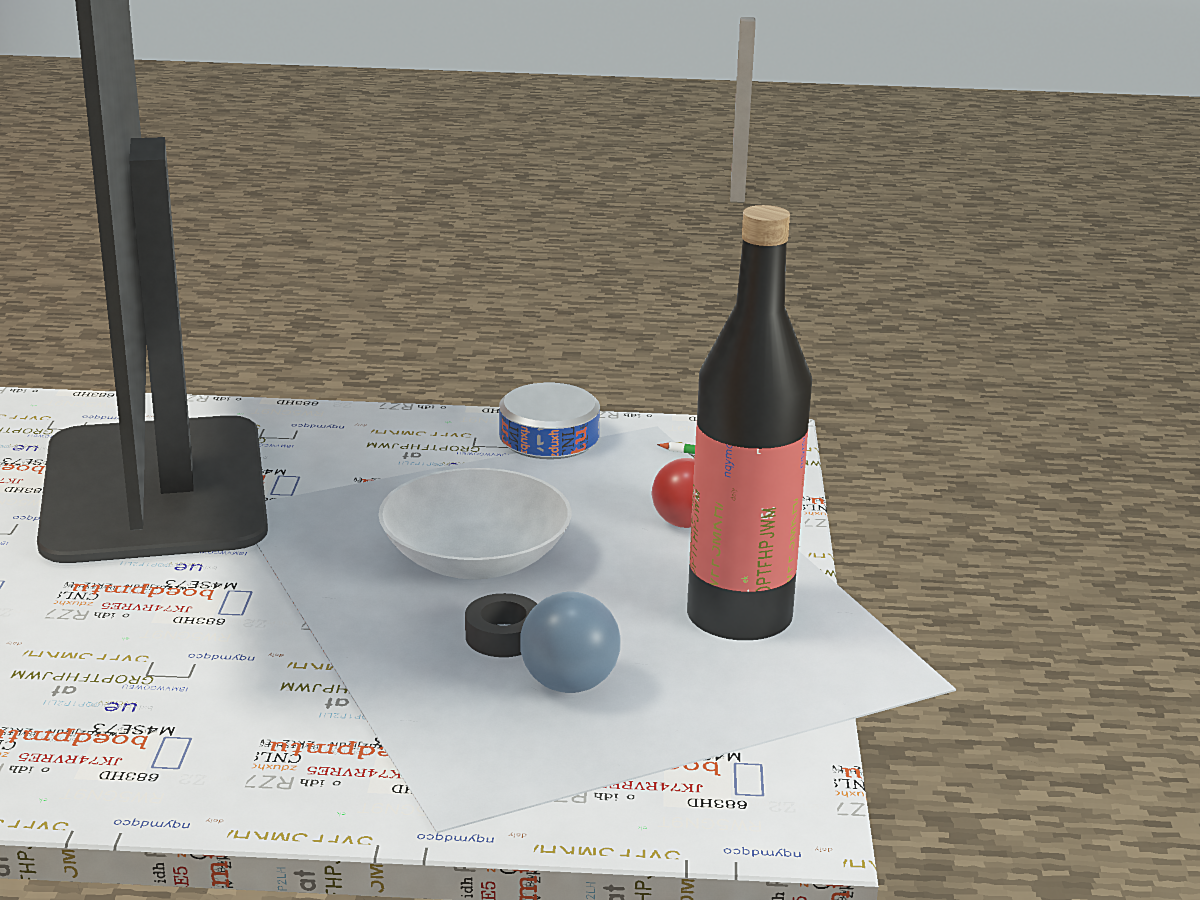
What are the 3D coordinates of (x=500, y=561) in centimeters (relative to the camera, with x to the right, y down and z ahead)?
(-7.1, 7.9, 131.2)

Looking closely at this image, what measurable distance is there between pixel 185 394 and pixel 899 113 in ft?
14.32

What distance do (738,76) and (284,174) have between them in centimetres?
122.2

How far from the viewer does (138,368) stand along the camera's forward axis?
1.26m

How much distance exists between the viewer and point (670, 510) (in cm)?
140.7

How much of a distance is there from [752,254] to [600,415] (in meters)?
0.45

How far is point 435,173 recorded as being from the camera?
489.2cm

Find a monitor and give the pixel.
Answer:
[142, 310]

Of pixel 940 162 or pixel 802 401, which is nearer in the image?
pixel 802 401

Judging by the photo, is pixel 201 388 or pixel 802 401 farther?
pixel 201 388

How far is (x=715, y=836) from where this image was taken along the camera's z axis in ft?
3.60

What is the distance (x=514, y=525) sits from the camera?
4.637ft

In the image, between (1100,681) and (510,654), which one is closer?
(510,654)

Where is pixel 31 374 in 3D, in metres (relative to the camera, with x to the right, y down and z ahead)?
(-1.138, -0.151, 3.693)

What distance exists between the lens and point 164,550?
1.37 metres

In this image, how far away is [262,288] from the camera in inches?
162.75

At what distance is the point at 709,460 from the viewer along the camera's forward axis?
1242 millimetres

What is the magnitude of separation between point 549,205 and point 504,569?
3.43m
